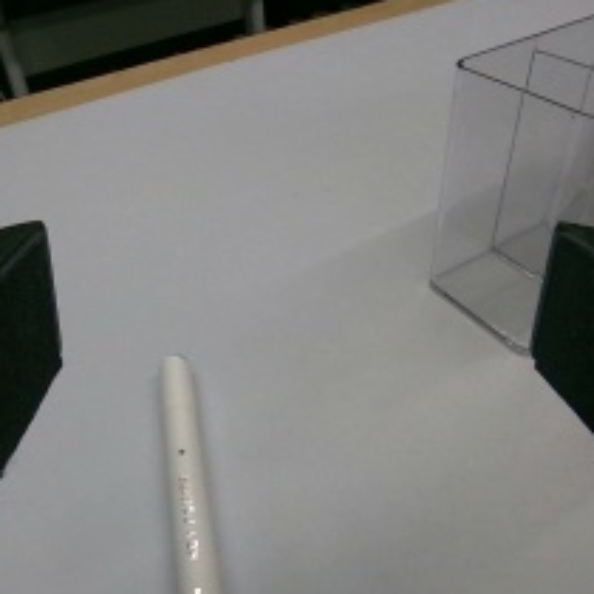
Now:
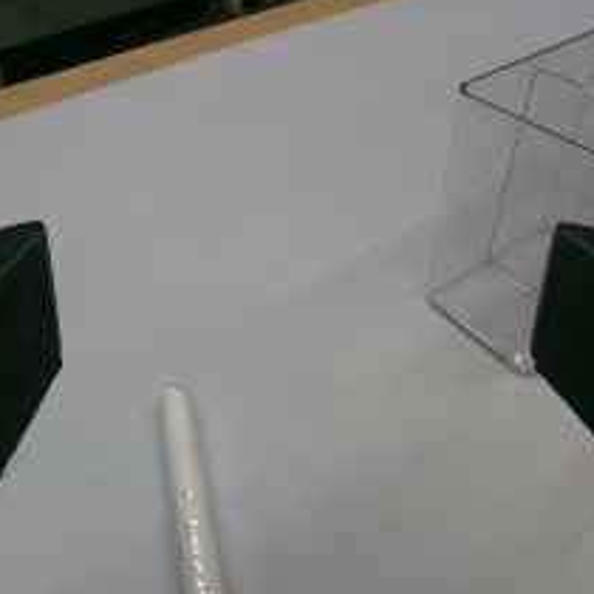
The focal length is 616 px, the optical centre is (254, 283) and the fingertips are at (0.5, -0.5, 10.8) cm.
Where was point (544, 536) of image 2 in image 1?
[539, 508]
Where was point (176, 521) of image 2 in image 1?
[171, 480]
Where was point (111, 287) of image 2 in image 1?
[118, 271]
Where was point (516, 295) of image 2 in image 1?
[519, 280]
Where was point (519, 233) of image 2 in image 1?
[522, 224]
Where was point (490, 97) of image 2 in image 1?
[490, 71]
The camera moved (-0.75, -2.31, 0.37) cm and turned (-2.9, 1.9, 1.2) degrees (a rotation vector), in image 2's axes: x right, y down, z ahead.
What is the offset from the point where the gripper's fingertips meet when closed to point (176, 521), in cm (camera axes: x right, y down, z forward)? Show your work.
Same point in image 1: (171, 480)
Lens distortion: small
With the camera's turn undone = (171, 480) rotated by (2.9, -1.9, -1.2) degrees = (155, 449)
Parallax in y = 449 - 521 = -72 px
Pixels from centre = 449 - 283 = 166 px
Depth = (focal length * move down - pixels from centre * move ahead) / parallax = (616 * (-2.31) - 166 * 0.37) / (-72) = (-1422.96 - 61.42) / (-72) = -1484.38 / (-72) = 20.6 cm
Right of the camera = (x - centre x) * depth / focal length = (176 - 254) * 20.6 / 616 = -2.6 cm
Down from the camera = (y - centre y) * depth / focal length = (521 - 283) * 20.6 / 616 = 8.0 cm
Offset = (right, down, depth) - fingertips = (-2.6, 8.0, 20.6) - (0.5, -0.5, 10.8) = (-3.1, 8.5, 9.8) cm
Between the fingers? no
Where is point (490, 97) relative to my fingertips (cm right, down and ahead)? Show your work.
Same point in image 1: (490, 71)
Lens distortion: small
With the camera's turn undone = (490, 71) rotated by (2.9, -1.9, -1.2) degrees = (466, 34)
Parallax in y = 34 - 97 = -63 px
Pixels from centre = 34 - 283 = -249 px
Depth = (focal length * move down - pixels from centre * move ahead) / parallax = (616 * (-2.31) - (-249) * 0.37) / (-63) = (-1422.96 - (-92.13)) / (-63) = -1330.83 / (-63) = 21.1 cm
Right of the camera = (x - centre x) * depth / focal length = (490 - 254) * 21.1 / 616 = 8.1 cm
Down from the camera = (y - centre y) * depth / focal length = (97 - 283) * 21.1 / 616 = -6.4 cm
Offset = (right, down, depth) - fingertips = (8.1, -6.4, 21.1) - (0.5, -0.5, 10.8) = (7.6, -5.9, 10.3) cm
Between the fingers? no
